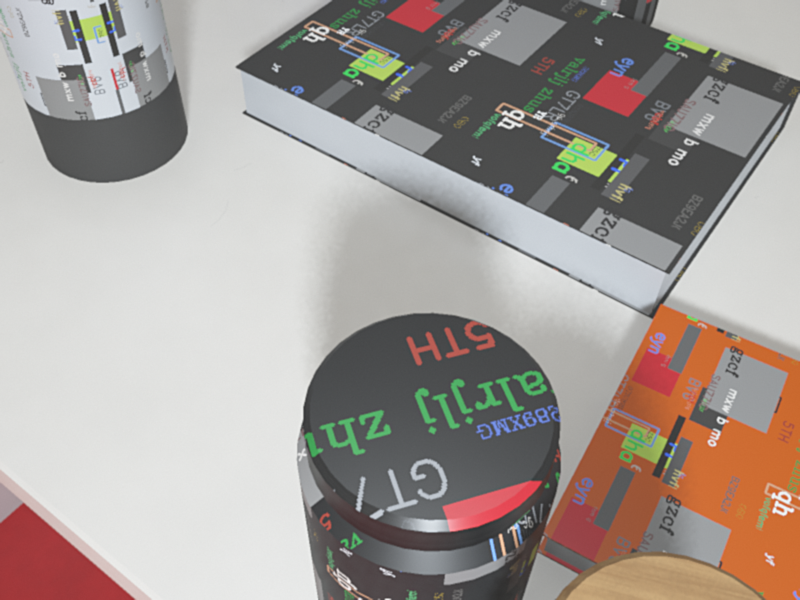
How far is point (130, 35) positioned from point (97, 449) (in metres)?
0.187

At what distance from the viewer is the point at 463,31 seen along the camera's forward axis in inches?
18.91

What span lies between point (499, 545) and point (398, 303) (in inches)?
7.26

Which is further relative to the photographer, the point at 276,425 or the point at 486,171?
the point at 486,171

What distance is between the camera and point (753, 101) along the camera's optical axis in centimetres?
44.2

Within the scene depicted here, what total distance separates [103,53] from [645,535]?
30.6 cm

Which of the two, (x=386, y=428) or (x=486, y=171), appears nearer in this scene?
(x=386, y=428)

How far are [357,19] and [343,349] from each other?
30.3cm

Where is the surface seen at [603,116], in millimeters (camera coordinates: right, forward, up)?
(102, 432, 92)

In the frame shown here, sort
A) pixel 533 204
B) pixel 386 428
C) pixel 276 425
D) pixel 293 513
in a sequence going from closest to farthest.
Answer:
pixel 386 428 → pixel 293 513 → pixel 276 425 → pixel 533 204

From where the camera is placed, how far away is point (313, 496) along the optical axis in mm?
228

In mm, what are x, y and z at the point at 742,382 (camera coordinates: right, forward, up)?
(138, 347, -33)

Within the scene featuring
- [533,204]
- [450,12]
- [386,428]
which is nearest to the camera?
[386,428]

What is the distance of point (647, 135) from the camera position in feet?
1.388

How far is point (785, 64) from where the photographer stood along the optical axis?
0.517 m

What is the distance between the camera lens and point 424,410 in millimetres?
225

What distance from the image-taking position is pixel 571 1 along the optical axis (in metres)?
0.502

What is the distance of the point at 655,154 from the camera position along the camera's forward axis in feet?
1.358

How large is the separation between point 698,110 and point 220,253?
0.250 meters

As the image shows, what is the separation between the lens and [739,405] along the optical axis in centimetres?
34.0

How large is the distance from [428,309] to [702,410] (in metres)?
0.124

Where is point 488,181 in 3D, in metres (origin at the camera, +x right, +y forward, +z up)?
(0.041, 0.400, 0.055)
